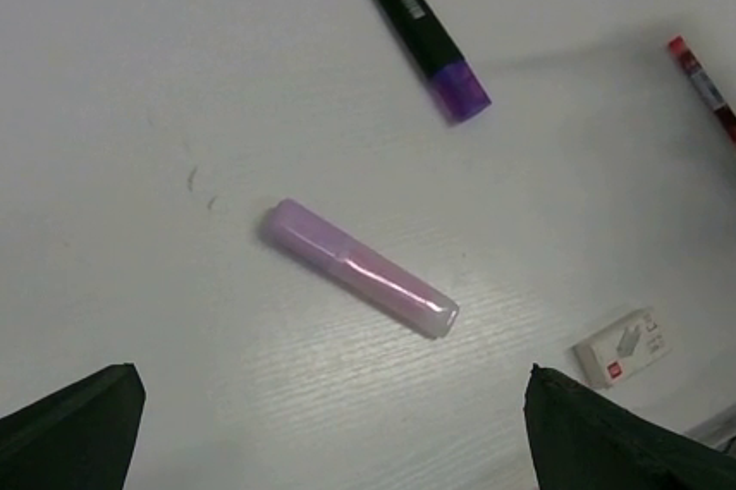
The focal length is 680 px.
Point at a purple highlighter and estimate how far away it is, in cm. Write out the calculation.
Location: (451, 81)
Edge pixels: (410, 53), (446, 31)
Span in the image = sqrt((446 - 410)**2 + (53 - 31)**2) = 42 px
Actual span ~ 2.6 cm
Depth = focal length * actual span / span in the image = 680 * 2.6 / 42 = 42.1 cm
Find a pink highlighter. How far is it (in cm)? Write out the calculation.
Location: (303, 232)
Edge pixels: (270, 213), (451, 326)
Span in the image = sqrt((451 - 270)**2 + (326 - 213)**2) = 213 px
Actual span ~ 12.0 cm
Depth = focal length * actual span / span in the image = 680 * 12.0 / 213 = 38.3 cm
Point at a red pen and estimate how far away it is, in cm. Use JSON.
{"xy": [678, 47], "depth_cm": 47.6}
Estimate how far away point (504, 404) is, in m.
0.394
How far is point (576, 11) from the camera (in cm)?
46.0
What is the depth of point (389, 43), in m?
0.415
